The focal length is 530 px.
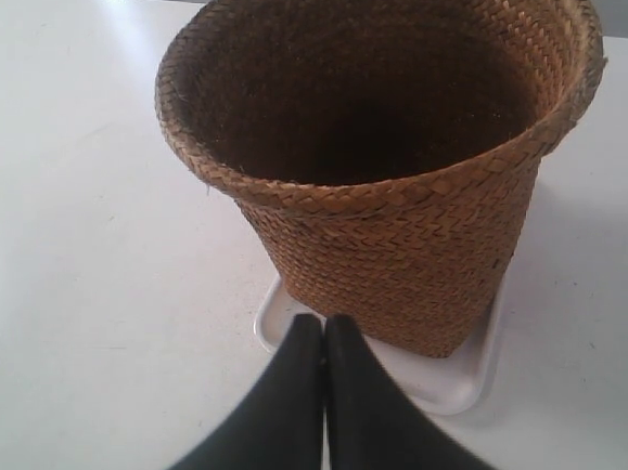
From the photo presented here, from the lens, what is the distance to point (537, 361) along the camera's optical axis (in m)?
0.423

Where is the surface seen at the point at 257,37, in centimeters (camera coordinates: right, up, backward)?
(-4.3, 15.0, -40.0)

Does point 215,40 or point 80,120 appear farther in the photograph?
point 80,120

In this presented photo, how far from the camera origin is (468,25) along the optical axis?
40.4cm

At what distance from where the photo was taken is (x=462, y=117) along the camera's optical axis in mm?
466

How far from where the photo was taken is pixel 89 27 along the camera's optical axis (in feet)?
2.756

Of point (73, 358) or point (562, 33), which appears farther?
point (73, 358)

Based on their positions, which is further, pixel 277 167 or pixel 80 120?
pixel 80 120

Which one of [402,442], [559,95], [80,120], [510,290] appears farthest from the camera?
[80,120]

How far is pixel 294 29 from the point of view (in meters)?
0.417

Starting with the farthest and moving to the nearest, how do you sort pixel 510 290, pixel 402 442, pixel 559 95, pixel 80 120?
pixel 80 120
pixel 510 290
pixel 559 95
pixel 402 442

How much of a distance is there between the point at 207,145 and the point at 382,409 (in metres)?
0.297

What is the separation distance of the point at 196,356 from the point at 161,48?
502mm

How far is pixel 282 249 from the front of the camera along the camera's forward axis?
1.164ft

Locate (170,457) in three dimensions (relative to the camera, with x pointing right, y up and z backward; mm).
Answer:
(-110, -170, -421)

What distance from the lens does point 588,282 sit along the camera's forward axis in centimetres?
45.7

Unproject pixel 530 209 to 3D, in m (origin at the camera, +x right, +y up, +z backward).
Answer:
(0.207, 0.024, -0.510)

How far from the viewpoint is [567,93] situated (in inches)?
10.17

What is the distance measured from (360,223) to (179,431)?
0.848ft

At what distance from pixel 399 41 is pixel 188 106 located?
20.1 cm

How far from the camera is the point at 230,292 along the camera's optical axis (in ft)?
1.649

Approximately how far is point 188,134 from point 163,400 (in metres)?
0.252

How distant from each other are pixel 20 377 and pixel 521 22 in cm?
49.9
